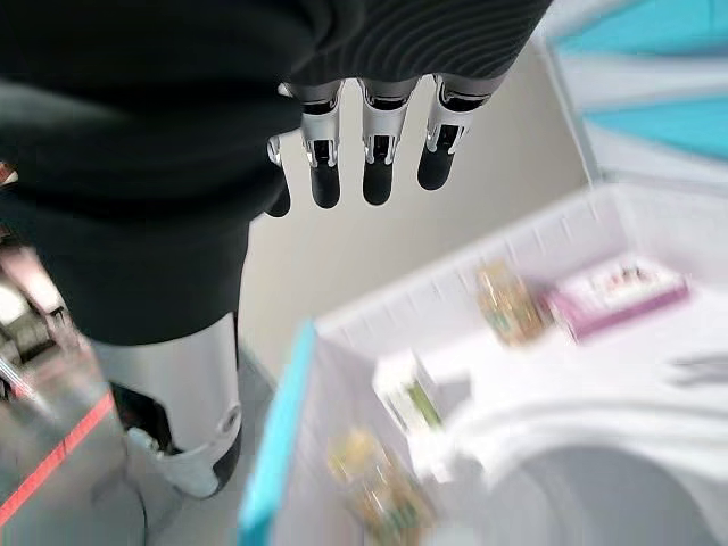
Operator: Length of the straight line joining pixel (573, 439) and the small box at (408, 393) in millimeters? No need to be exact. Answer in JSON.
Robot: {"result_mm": 134}
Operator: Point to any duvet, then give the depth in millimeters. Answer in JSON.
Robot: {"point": null, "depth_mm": null}
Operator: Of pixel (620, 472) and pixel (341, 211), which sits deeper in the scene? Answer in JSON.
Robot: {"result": "pixel (341, 211)"}
